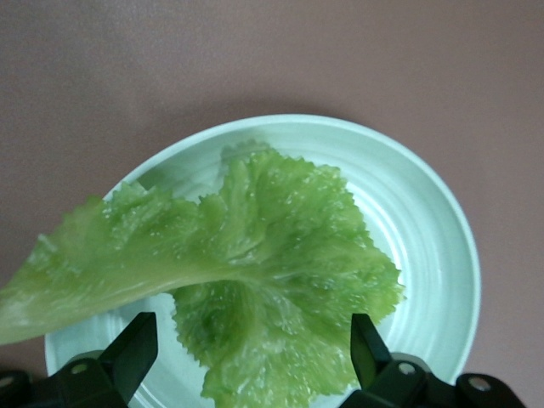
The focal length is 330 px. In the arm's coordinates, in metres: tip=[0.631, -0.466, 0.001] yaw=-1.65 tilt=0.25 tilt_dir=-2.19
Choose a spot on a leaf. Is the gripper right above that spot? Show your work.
Leaf: at (255, 263)
Where the gripper would land: (254, 332)
Error right in the image ~ 0.000 m
Error up in the image ~ 0.043 m
Image right, in the arm's axes = (cos(yaw), sin(yaw)) = (cos(-1.65), sin(-1.65)) = (-0.079, -0.997)
Image up, in the arm's axes = (-sin(yaw), cos(yaw)) = (0.997, -0.079)
Move = error right * image right + error up * image up = 0.000 * (-0.079, -0.997) + 0.043 * (0.997, -0.079) = (0.043, -0.003) m
Goal = tip + move = (0.631, -0.466) + (0.043, -0.003) = (0.674, -0.469) m
Length of the move = sqrt(0.043**2 + (-0.003)**2) = 0.043 m
Lined up (within 0.02 m)? 0.043 >= 0.02, so no
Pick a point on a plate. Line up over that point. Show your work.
Plate: at (433, 229)
Where the gripper would land: (254, 332)
Error right in the image ~ 0.089 m
Error up in the image ~ 0.050 m
Image right, in the arm's axes = (cos(yaw), sin(yaw)) = (cos(-1.65), sin(-1.65)) = (-0.079, -0.997)
Image up, in the arm's axes = (-sin(yaw), cos(yaw)) = (0.997, -0.079)
Move = error right * image right + error up * image up = 0.089 * (-0.079, -0.997) + 0.050 * (0.997, -0.079) = (0.043, -0.093) m
Goal = tip + move = (0.631, -0.466) + (0.043, -0.093) = (0.674, -0.559) m
Length of the move = sqrt(0.043**2 + (-0.093)**2) = 0.102 m
Lined up before the move (within 0.02 m)? 0.102 >= 0.02, so no
